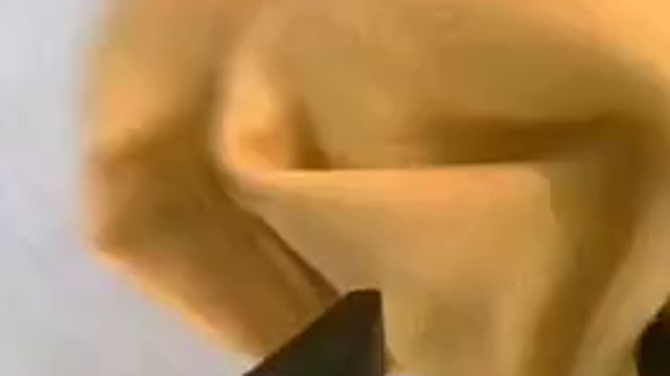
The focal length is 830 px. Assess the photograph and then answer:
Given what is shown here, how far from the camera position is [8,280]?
287 millimetres

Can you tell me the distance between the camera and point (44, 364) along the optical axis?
11.72 inches

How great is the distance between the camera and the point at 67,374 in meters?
0.30

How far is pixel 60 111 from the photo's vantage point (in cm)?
25.7

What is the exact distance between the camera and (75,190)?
0.873 feet

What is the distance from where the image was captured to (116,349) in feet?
0.94
